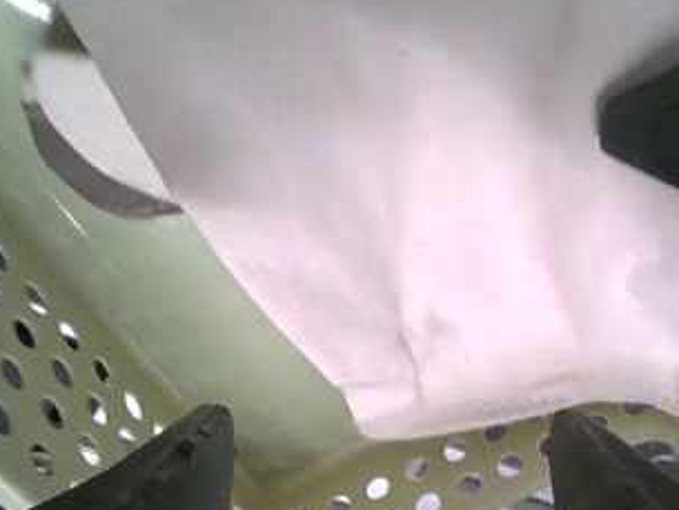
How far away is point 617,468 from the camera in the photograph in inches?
4.27

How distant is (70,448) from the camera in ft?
0.724

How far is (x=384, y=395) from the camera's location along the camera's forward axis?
0.249m

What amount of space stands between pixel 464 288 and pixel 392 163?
4.3 centimetres

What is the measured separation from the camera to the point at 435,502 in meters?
0.281

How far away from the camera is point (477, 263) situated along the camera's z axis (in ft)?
0.681

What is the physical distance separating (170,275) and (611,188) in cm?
12.7

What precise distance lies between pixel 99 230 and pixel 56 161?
0.080 feet

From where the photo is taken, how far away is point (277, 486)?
0.303 m

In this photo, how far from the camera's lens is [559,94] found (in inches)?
6.82

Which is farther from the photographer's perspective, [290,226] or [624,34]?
[290,226]

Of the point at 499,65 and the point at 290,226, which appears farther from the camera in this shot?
the point at 290,226

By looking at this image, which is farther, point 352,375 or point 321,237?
point 352,375

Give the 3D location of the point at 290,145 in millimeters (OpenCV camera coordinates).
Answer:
(-10, -23, 190)

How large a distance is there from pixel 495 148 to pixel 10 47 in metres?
0.118

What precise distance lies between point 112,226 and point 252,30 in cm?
8.6

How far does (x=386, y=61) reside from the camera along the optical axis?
172mm

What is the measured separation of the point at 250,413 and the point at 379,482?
5.0 centimetres

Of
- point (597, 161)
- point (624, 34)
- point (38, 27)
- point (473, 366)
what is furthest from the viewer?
point (473, 366)

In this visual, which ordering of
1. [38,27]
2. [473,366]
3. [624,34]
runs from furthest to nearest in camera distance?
[473,366]
[38,27]
[624,34]

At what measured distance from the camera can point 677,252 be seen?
19.4cm

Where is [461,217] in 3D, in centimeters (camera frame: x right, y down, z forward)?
(2.8, -0.8, 19.7)

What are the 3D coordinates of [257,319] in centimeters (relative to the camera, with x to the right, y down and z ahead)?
(-2.4, 2.0, 26.4)
